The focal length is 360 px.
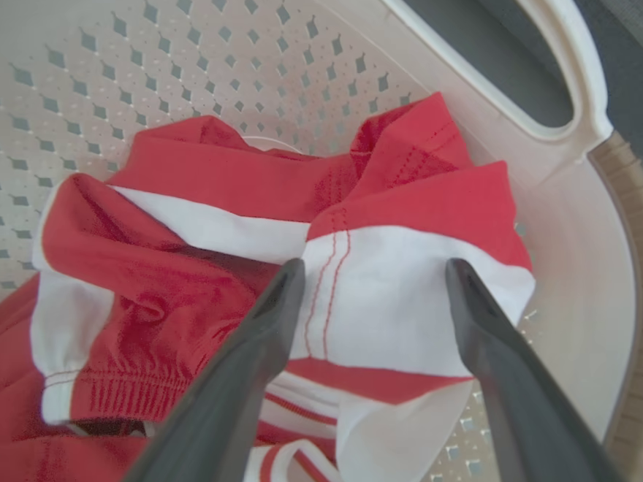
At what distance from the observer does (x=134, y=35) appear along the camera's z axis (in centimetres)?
15.6

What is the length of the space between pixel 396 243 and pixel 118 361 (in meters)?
0.132

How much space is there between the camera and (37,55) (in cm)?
13.9

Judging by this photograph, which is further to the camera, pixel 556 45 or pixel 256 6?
pixel 256 6

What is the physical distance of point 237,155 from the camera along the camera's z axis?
192 mm

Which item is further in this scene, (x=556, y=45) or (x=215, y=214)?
(x=215, y=214)

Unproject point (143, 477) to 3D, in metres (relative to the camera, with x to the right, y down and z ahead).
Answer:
(-0.028, 0.037, 0.056)

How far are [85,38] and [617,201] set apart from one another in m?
0.202

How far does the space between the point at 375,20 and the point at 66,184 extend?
151 mm

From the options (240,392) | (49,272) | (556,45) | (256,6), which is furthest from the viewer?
(49,272)

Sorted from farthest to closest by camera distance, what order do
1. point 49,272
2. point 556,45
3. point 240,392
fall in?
point 49,272 > point 556,45 > point 240,392

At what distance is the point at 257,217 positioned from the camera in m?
0.179

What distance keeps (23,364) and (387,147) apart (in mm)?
187

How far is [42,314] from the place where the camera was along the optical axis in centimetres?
17.5

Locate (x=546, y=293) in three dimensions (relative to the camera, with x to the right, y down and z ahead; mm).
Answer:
(89, 21, 128)

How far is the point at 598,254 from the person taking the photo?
0.365 feet

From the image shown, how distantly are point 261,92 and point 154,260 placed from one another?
101mm

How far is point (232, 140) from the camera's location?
208mm

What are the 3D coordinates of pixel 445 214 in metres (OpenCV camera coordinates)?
(0.041, -0.009, 0.113)

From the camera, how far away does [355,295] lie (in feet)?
0.367

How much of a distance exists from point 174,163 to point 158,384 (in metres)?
0.103

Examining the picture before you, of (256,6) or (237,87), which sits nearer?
(256,6)

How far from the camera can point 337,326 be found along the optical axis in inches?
4.45
